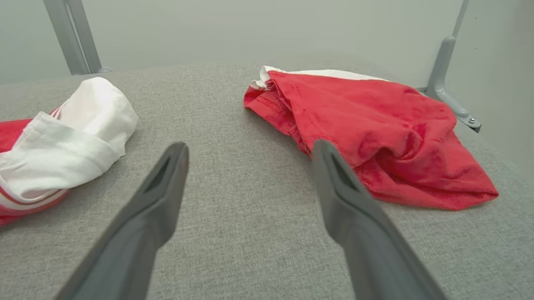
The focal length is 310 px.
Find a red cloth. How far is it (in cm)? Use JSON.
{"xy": [386, 125], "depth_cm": 21.6}
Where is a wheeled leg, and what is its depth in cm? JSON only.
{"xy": [448, 47], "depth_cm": 88.2}
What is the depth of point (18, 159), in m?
0.205
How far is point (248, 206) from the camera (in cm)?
22.9
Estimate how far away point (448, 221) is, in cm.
21.8
